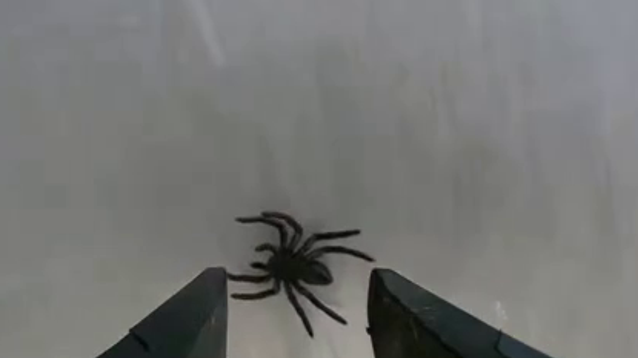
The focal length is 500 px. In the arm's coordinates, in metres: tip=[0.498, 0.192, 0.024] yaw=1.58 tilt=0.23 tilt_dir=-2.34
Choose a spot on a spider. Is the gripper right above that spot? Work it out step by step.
Spider: at (294, 268)
Where the gripper would land: (315, 276)
Gap right in the image ≈ -0.006 m
Gap up in the image ≈ 0.002 m
Image right, in the arm's axes = (cos(yaw), sin(yaw)) = (cos(1.58), sin(1.58)) = (-0.009, 1.000)
Image up, in the arm's axes = (-sin(yaw), cos(yaw)) = (-1.000, -0.009)
Move = gap right * image right + gap up * image up = -0.006 * (-0.009, 1.000) + 0.002 * (-1.000, -0.009) = (-0.002, -0.006) m
Goal = tip + move = (0.498, 0.192) + (-0.002, -0.006) = (0.496, 0.186) m
Length of the move = sqrt((-0.002)^2 + (-0.006)^2) = 0.006 m
Lined up (within 0.02 m)? 0.006 < 0.02, so yes
